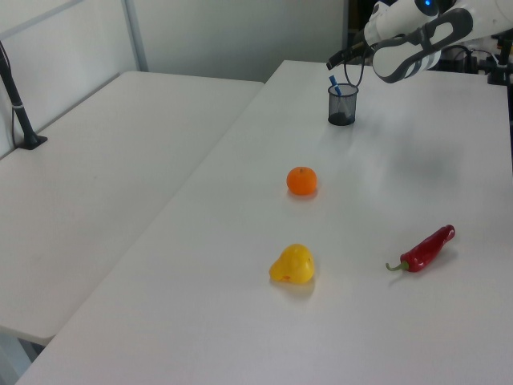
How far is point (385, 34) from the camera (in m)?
1.209
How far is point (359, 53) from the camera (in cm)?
131.0
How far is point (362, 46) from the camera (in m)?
1.288
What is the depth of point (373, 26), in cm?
122.6
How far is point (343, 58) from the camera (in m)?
1.321
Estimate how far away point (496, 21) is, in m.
0.963
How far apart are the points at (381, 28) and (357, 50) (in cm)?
11.1
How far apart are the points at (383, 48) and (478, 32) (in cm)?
20.8
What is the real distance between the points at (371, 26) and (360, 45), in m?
0.066
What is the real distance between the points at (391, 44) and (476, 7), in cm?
19.5
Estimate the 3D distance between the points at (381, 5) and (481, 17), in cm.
35.1
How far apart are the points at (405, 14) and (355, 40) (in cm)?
18.5
